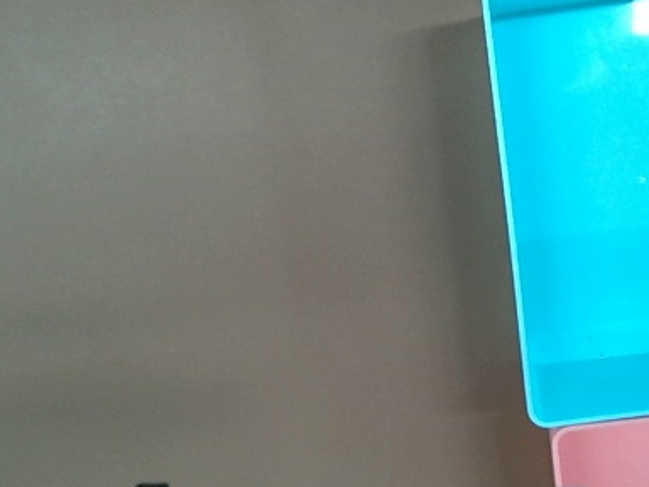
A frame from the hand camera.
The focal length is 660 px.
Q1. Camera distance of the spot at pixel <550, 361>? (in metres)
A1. Around 0.551 m.

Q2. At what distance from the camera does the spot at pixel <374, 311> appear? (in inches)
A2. Depth: 22.4 in.

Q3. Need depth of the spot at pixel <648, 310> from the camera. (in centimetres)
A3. Around 52.8 cm.

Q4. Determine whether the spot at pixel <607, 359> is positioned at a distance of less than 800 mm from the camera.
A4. yes

